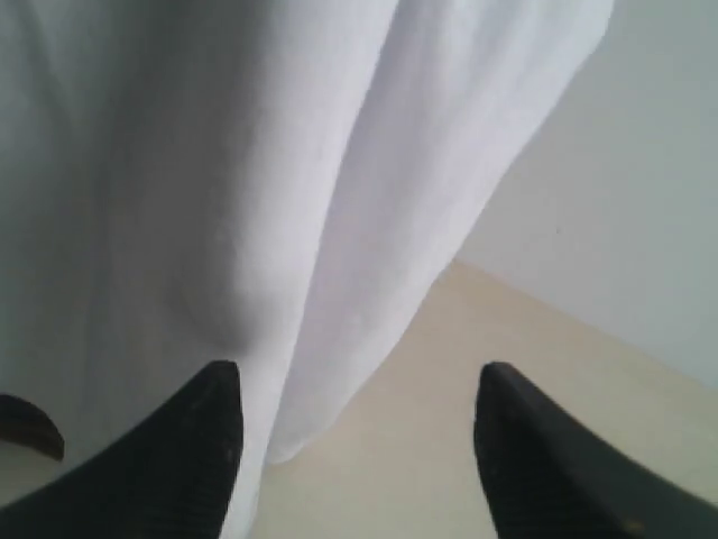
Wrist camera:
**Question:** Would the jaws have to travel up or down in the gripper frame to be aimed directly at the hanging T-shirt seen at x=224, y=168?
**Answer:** up

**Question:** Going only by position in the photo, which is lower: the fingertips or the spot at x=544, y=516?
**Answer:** the spot at x=544, y=516

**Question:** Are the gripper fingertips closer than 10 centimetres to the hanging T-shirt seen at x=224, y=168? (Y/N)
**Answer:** Y

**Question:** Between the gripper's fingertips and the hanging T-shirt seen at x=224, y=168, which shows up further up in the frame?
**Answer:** the hanging T-shirt seen at x=224, y=168

